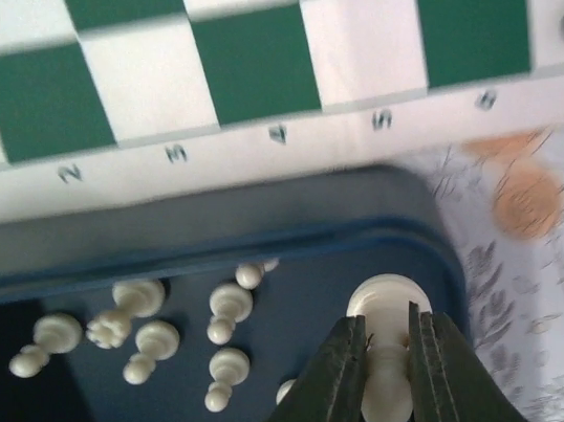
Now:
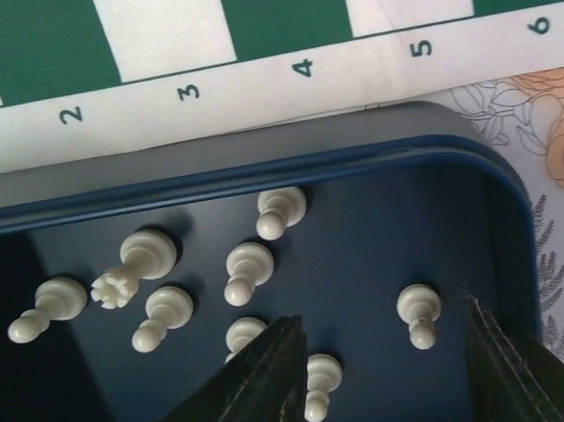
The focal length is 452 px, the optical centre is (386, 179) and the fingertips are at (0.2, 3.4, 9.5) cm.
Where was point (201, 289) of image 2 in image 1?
[187, 323]
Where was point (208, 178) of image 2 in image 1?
[193, 252]
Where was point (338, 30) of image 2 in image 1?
[308, 102]
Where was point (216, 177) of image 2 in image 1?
[201, 251]
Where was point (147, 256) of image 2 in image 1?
[138, 297]
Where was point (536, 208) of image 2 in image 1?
[485, 254]
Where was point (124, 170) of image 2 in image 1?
[118, 233]
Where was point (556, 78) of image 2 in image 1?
[501, 143]
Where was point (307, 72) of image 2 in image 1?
[283, 140]
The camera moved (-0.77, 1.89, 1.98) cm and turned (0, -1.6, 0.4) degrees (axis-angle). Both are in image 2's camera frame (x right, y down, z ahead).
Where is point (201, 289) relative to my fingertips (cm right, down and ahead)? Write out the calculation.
Match in image 1: (187, 323)
Lens distortion: small
Without the rotation = (187, 323) rotated by (0, 1.6, -0.4) degrees = (203, 323)
Shift in y = 323 - 289 = 34 px
Pixels from centre = 323 - 179 = 144 px
Depth = (focal length × move down - pixels from centre × move ahead) / shift = (452 × 1.89 - 144 × 1.98) / 34 = (854.28 - 285.12) / 34 = 569.16 / 34 = 16.7 cm
Right of the camera = (x - centre x) × depth / focal length = (201 - 386) × 16.7 / 452 = -6.8 cm
Down from the camera = (y - centre y) × depth / focal length = (289 - 179) × 16.7 / 452 = 4.1 cm
Offset = (right, down, depth) - fingertips = (-6.8, 4.1, 16.7) - (0.2, 3.4, 9.5) = (-7.0, 0.7, 7.2) cm
If I closed now, would that point be between the fingertips? no
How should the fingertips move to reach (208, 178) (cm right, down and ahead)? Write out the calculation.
Match in image 1: (193, 252)
Lens distortion: small
Without the rotation = (193, 252) rotated by (0, 1.6, -0.4) degrees = (208, 252)
Shift in y = 252 - 178 = 74 px
Pixels from centre = 252 - 179 = 73 px
Depth = (focal length × move down - pixels from centre × move ahead) / shift = (452 × 1.89 - 73 × 1.98) / 74 = (854.28 - 144.54) / 74 = 709.74 / 74 = 9.6 cm
Right of the camera = (x - centre x) × depth / focal length = (208 - 386) × 9.6 / 452 = -3.8 cm
Down from the camera = (y - centre y) × depth / focal length = (178 - 179) × 9.6 / 452 = 0.0 cm
Offset = (right, down, depth) - fingertips = (-3.8, 0.0, 9.6) - (0.2, 3.4, 9.5) = (-4.0, -3.4, 0.1) cm
If I closed now, would that point be between the fingertips? no
